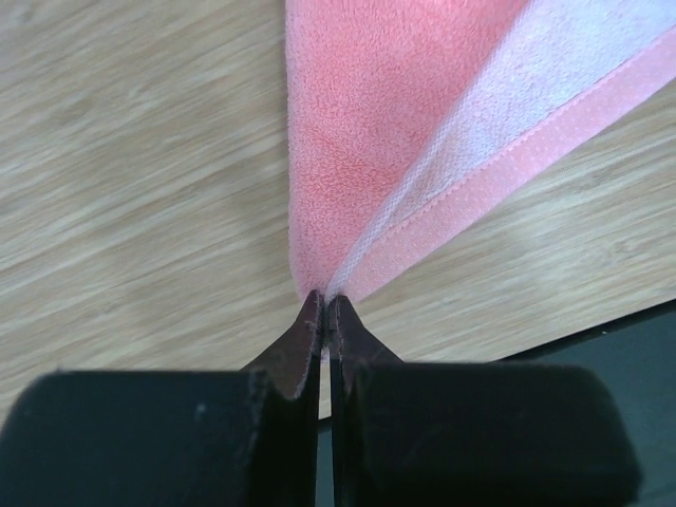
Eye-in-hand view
Estimate the distance between the camera and pixel column 340, row 30. Roughly is fine.
about 162 millimetres
does the camera sit more than 80 millimetres from pixel column 434, row 85
Reply YES or NO.
YES
closest to cam between pixel column 5, row 292 and pixel column 270, row 15?
pixel column 270, row 15
Distance of pixel column 257, row 151 from the lens? Roughly is fine.
about 175 millimetres
What's the spatial distance between pixel column 5, row 292 and pixel column 340, row 30? Roughly is fine.
about 196 millimetres
